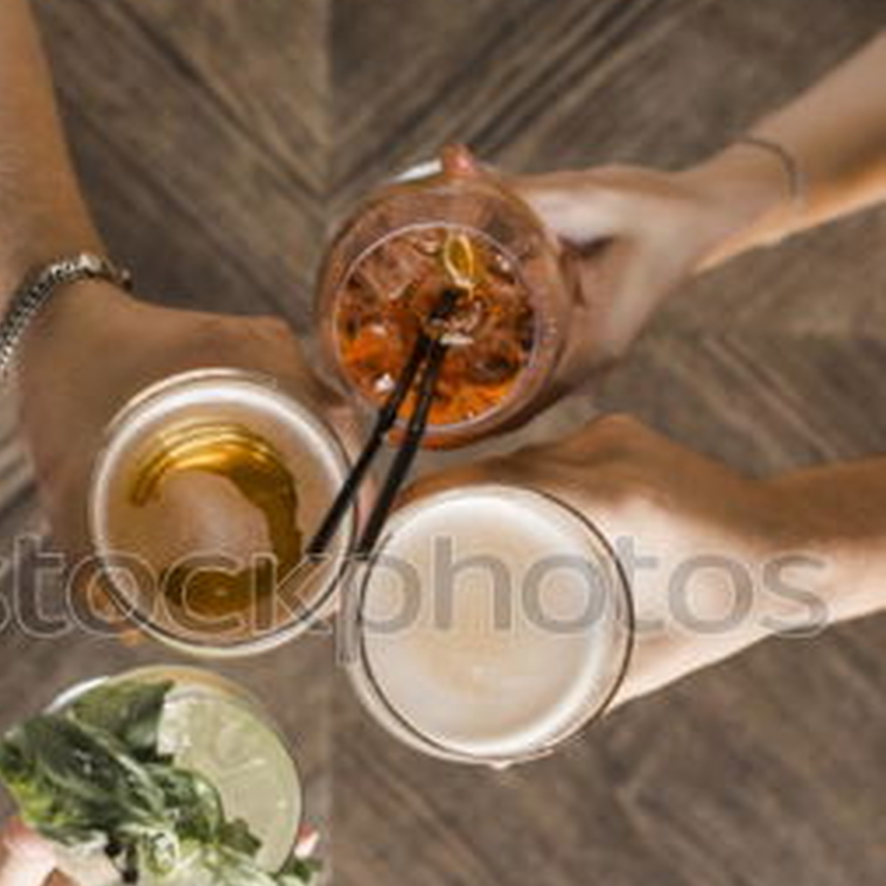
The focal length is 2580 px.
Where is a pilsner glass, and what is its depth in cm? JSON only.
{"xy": [488, 625], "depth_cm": 81.6}
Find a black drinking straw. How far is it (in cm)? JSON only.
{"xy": [383, 428], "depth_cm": 80.7}
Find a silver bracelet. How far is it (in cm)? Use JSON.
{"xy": [40, 295], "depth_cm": 89.5}
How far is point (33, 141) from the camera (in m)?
0.932
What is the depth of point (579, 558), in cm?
80.9
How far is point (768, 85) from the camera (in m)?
1.140
